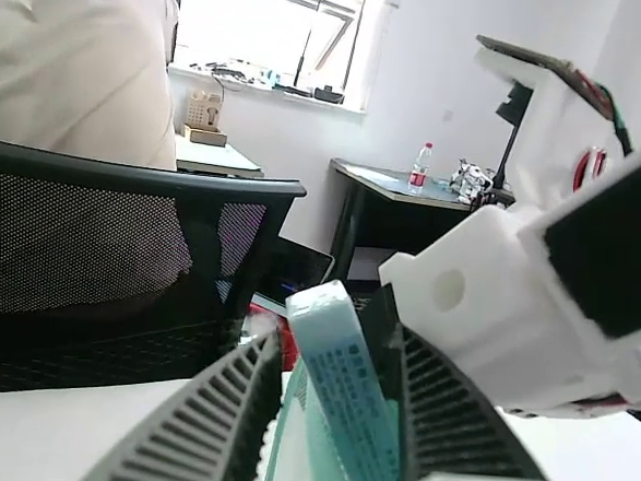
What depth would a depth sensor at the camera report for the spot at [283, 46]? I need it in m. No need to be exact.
Around 2.5 meters.
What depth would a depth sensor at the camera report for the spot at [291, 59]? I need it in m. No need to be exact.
It's roughly 2.6 meters from the lens.
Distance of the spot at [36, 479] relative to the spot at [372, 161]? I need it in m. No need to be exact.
2.7 meters or so.
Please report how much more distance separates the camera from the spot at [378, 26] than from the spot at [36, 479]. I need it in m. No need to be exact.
Close to 2.3 meters.
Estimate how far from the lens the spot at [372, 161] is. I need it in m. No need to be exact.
About 2.9 meters.
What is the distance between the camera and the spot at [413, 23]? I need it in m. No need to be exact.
Depth: 2.8 meters.
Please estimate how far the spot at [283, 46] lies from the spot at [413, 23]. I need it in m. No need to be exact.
Looks like 0.8 meters.
